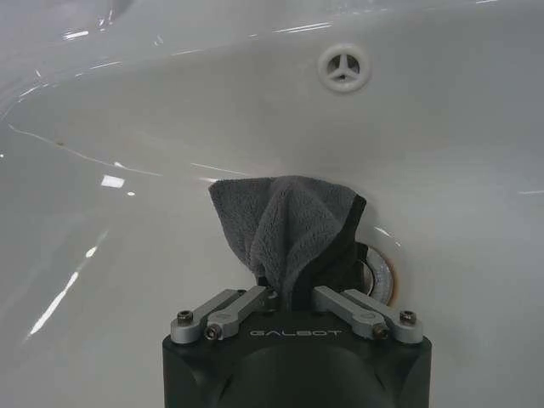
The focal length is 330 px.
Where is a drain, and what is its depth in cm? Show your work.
Location: (342, 65)
Opposite edges: (318, 68), (369, 68)
Size in pixels = 369 - 318 = 51 px
True size ~ 2.7 cm
Depth = focal length * true size / size in pixels = 330 * 2.7 / 51 = 17.5 cm
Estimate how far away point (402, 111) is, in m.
0.19
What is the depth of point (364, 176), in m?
0.23
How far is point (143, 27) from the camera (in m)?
0.23
